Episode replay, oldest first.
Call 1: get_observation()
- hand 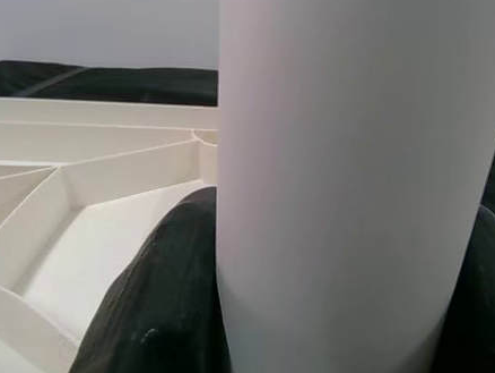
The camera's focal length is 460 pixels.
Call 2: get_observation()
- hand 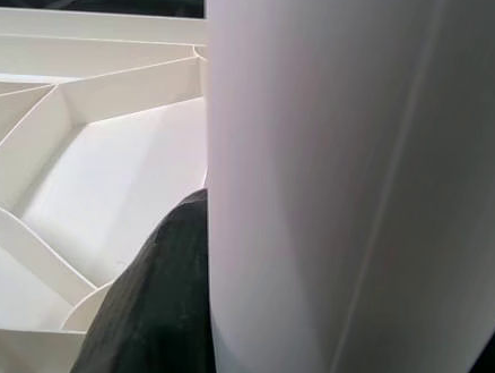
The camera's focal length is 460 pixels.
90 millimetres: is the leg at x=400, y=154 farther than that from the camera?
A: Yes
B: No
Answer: B
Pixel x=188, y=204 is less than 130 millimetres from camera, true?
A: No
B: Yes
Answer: B
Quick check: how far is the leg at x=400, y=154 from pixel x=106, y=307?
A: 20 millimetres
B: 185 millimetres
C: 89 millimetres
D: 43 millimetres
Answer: D
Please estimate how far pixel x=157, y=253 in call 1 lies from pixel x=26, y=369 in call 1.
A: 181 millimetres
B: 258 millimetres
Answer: A
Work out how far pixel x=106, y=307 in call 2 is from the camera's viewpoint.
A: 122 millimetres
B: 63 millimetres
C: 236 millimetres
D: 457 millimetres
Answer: B
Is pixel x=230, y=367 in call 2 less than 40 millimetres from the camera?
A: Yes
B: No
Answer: B
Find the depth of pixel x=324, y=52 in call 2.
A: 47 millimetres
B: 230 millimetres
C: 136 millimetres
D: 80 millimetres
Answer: A
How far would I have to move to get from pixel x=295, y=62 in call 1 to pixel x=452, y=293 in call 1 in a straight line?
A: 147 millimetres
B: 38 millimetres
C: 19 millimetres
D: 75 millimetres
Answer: B
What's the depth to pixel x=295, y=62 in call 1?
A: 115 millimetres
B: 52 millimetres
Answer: B
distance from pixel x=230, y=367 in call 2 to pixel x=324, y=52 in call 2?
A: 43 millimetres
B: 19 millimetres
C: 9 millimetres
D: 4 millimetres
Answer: A
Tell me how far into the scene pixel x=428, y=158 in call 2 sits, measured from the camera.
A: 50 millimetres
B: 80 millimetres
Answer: A
